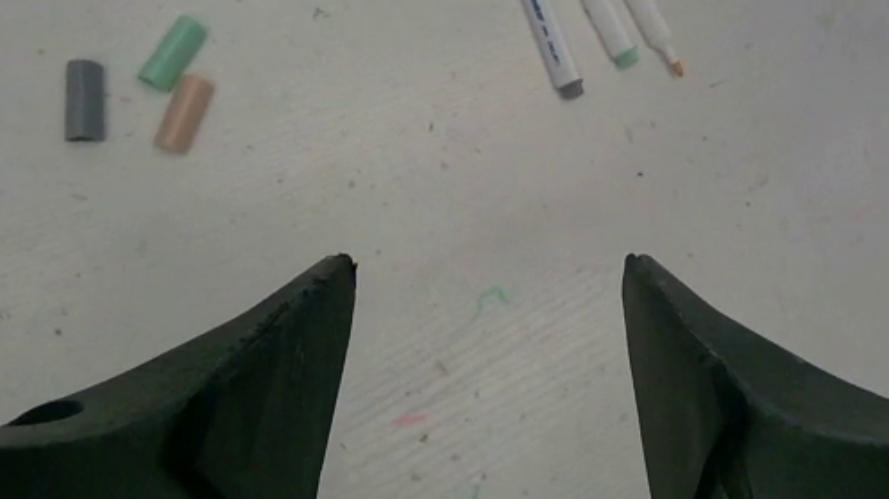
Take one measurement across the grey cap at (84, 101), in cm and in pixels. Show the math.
True span ≈ 3.1 cm
Edge pixels: (84, 59), (84, 140)
Span in pixels = 140 − 59 = 81 px
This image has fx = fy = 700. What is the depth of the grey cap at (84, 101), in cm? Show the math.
Distance = focal length × true span / span in pixels = 700 × 3.1 / 81 = 26.8 cm
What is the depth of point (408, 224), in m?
0.305
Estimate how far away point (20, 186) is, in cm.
25.5
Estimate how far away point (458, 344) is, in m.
0.304
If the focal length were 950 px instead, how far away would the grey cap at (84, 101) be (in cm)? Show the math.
Distance = focal length × true span / span in pixels = 950 × 3.1 / 81 = 36.4 cm
